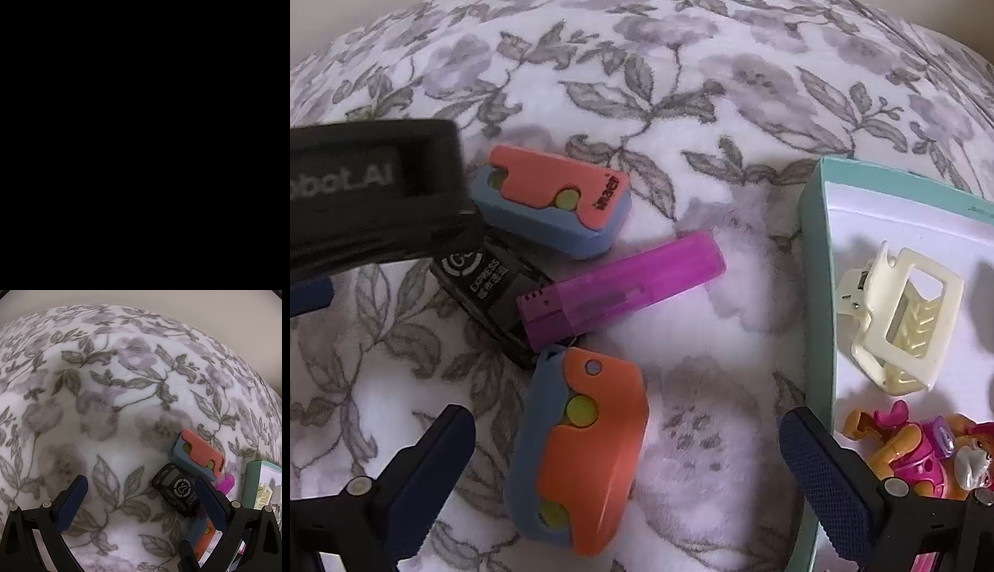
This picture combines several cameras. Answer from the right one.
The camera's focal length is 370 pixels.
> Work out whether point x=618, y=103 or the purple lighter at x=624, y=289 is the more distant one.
point x=618, y=103
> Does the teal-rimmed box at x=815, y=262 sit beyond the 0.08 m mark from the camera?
yes
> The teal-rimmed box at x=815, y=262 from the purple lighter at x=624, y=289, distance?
0.075 m
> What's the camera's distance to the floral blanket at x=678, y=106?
0.185 m
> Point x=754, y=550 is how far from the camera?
0.111 m
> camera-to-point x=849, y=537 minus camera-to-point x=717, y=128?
-0.119 m
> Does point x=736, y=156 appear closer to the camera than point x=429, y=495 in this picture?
no
